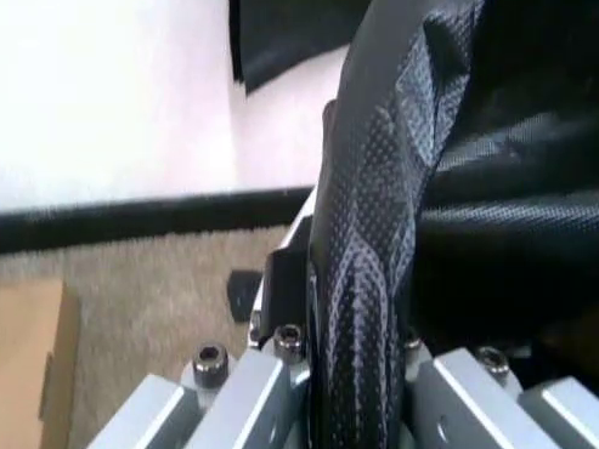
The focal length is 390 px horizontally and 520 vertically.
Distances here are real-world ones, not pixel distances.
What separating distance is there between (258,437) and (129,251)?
47.4cm

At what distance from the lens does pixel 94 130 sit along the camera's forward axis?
0.412 metres

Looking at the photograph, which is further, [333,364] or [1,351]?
[1,351]

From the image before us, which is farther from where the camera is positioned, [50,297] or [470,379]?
[50,297]

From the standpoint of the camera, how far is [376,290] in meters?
0.083

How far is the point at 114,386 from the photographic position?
0.413 m

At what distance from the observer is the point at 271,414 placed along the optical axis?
0.253ft

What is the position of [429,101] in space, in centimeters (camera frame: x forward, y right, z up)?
(8.7, 2.8, 2.0)

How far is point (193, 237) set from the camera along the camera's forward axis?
525 millimetres

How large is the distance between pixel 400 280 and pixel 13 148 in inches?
17.84

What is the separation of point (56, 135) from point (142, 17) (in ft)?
0.454

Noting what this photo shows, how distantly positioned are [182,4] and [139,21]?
0.042m

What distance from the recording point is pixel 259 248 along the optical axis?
538 mm

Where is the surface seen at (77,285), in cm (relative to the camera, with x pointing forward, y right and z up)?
(46.4, -26.9, -5.6)

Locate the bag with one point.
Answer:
[473,131]

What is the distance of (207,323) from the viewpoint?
469mm

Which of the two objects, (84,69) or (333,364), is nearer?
(333,364)

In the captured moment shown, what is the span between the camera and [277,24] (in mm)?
337
